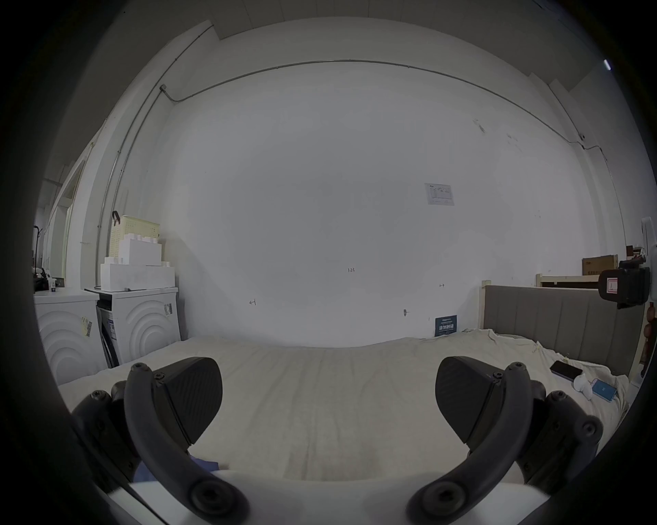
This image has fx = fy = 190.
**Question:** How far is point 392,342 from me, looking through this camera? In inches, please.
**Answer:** 43

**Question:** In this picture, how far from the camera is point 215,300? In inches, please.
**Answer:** 48

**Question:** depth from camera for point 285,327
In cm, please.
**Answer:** 118

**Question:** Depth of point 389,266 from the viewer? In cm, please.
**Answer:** 118

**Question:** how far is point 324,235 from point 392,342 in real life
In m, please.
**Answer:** 0.79

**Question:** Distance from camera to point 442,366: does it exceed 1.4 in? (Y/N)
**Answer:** Y.

